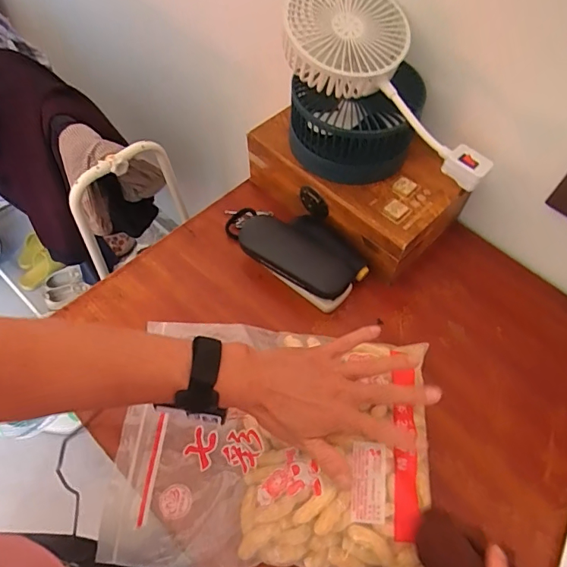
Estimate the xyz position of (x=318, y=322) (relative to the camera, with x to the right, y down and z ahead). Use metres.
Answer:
(0.045, 0.051, 0.575)

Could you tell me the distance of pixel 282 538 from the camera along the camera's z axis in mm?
421

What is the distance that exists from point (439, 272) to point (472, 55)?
0.27 metres

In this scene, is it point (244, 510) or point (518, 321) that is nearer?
point (244, 510)

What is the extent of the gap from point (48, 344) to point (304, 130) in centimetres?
37.3

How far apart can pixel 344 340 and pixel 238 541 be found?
21.7 cm

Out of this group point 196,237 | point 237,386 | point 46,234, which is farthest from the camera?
point 46,234

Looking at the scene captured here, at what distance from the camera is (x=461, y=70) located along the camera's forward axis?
56.7 centimetres

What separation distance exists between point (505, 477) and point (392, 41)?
508 mm

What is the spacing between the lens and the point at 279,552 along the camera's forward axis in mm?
416

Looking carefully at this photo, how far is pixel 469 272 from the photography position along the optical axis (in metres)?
0.62

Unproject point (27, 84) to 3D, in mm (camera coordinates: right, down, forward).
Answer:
(-494, -384, 893)

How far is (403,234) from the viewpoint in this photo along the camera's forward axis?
0.53 metres

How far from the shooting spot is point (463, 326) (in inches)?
22.58

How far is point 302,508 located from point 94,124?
0.73m

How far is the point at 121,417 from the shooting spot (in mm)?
498

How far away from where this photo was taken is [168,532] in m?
0.44

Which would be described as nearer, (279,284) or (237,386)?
(237,386)

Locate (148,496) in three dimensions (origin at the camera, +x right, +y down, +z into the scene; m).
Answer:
(-0.137, 0.216, 0.456)

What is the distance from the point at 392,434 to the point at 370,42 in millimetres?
434

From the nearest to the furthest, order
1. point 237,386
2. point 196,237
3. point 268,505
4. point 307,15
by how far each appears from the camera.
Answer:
point 237,386 < point 268,505 < point 307,15 < point 196,237

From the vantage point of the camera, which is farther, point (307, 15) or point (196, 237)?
point (196, 237)

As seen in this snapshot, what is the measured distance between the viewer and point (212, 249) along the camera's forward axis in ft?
2.08
